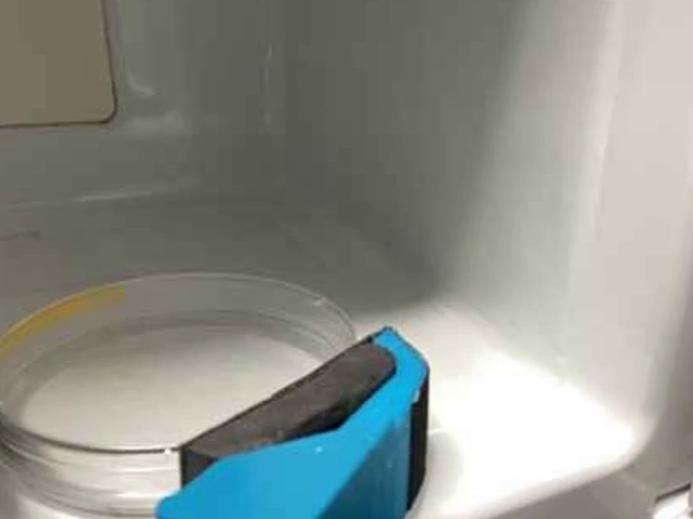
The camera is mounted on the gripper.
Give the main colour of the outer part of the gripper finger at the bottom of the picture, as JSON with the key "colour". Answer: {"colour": "blue"}
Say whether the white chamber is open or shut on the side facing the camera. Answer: The chamber is open on the side facing the camera.
Find the depth of the spot seen at x=558, y=163. In millimetres, please. A rough figure will do. Tell me briefly. Answer: It's 191 mm away.
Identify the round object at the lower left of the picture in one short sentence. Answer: It is a clear, shallow round dish that looks like a petri dish.
